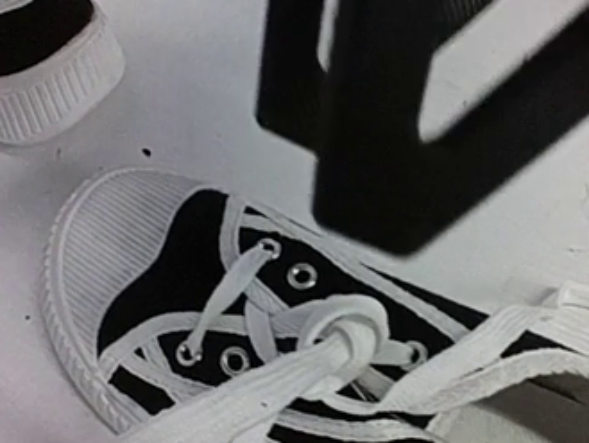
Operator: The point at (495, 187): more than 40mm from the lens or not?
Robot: Yep.
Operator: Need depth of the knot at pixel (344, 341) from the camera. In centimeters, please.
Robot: 15.1
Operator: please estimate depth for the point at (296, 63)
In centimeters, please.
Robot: 10.2
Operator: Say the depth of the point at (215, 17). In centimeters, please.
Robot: 31.6
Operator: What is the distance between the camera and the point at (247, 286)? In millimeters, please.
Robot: 185
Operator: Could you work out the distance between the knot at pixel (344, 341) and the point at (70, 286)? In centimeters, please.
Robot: 9.8
